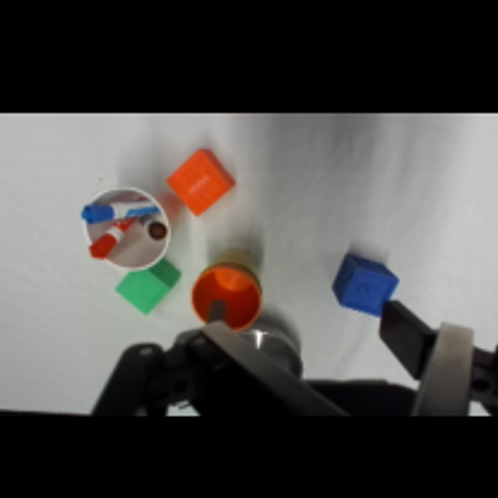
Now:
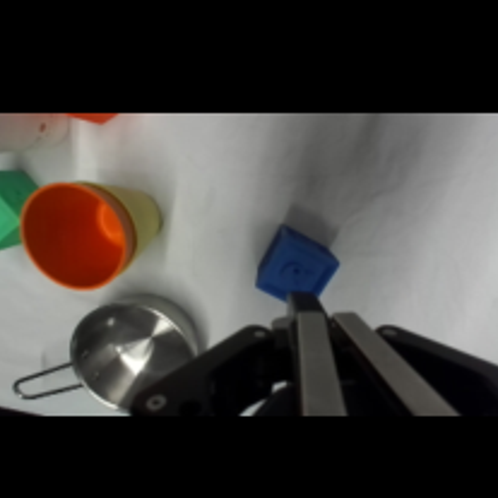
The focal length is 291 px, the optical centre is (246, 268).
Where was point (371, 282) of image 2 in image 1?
[421, 283]
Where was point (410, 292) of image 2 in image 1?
[452, 285]
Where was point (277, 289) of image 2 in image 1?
[357, 305]
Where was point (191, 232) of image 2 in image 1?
[279, 271]
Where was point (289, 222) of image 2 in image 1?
[352, 251]
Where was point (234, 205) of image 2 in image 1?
[309, 247]
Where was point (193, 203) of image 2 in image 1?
[278, 250]
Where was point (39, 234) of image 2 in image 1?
[197, 299]
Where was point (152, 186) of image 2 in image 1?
[247, 244]
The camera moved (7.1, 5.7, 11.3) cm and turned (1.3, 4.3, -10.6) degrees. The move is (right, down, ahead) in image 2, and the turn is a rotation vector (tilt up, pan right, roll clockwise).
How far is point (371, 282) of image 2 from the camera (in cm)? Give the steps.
In image 1: (421, 283)
Lens distortion: small
Without the rotation = (421, 283) rotated by (-1.3, -4.3, 10.6) degrees = (387, 318)
Disparity in y = 318 - 282 = 36 px
Pixels from centre = 318 - 268 = 50 px
Depth = (focal length · move down - pixels from centre · move ahead) / disparity = (291 · 5.7 - 50 · 11.3) / 36 = (1658.7 - 565) / 36 = 1093.7 / 36 = 30.4 cm
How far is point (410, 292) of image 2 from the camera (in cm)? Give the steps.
In image 1: (452, 285)
Lens distortion: small
Without the rotation = (452, 285) rotated by (-1.3, -4.3, 10.6) degrees = (415, 325)
Disparity in y = 325 - 292 = 33 px
Pixels from centre = 325 - 268 = 57 px
Depth = (focal length · move down - pixels from centre · move ahead) / disparity = (291 · 5.7 - 57 · 11.3) / 33 = (1658.7 - 644.1) / 33 = 1014.6 / 33 = 30.7 cm
